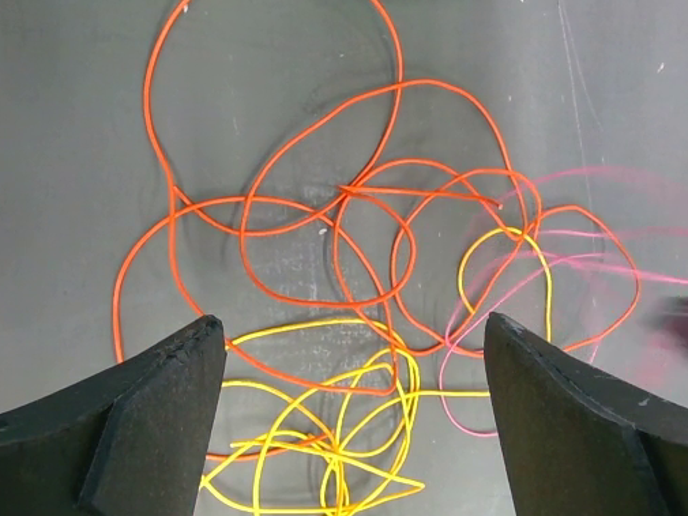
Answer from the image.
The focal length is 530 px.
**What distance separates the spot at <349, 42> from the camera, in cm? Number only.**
23.6

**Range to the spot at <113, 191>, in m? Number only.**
0.206

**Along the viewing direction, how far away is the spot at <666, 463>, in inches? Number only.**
2.4

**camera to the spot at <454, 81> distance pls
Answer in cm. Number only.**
26.1

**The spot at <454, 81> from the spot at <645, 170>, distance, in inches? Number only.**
5.9

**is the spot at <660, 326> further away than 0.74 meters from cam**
No.

